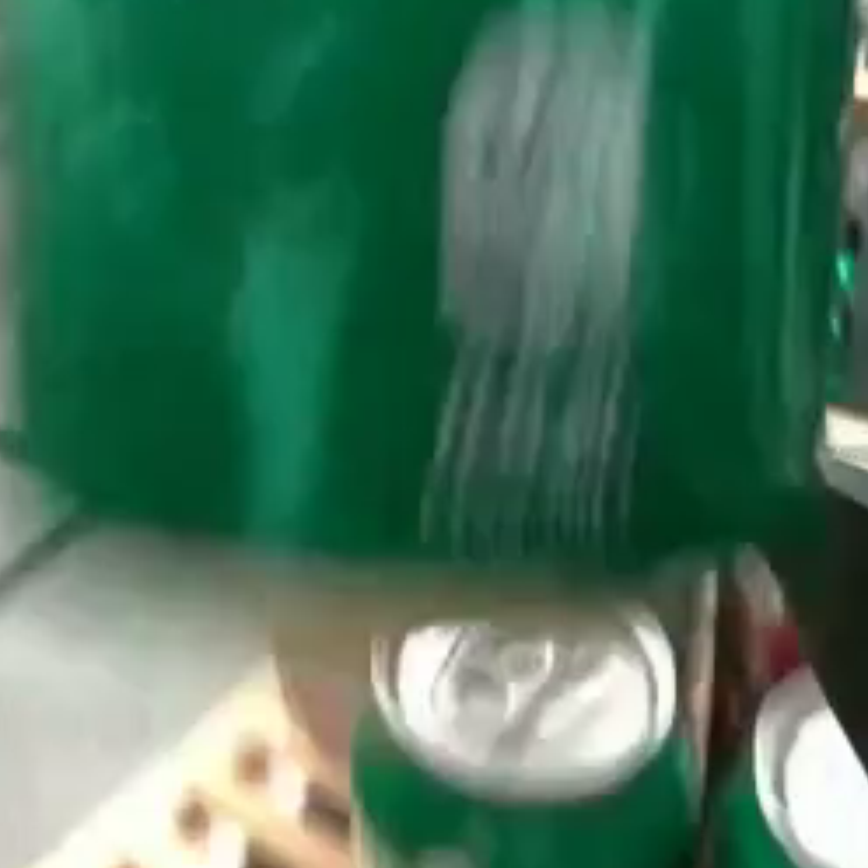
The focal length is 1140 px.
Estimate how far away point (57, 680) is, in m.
1.810
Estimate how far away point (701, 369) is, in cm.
7.3
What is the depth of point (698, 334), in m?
0.072
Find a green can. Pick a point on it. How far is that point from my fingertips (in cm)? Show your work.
Where the fingertips would meet: pixel (378, 511), depth ≈ 11.0 cm
Green can: pixel (519, 743), depth ≈ 18.6 cm
Forward = object depth − fingertip depth = 18.6 − 11.0 = 7.6 cm
Right of the fingertips ≈ 3.1 cm
Down from the fingertips ≈ 5.2 cm
Total distance = √(forward² + right² + down²) = √(7.6² + 3.1² + 5.2²) = 9.7 cm
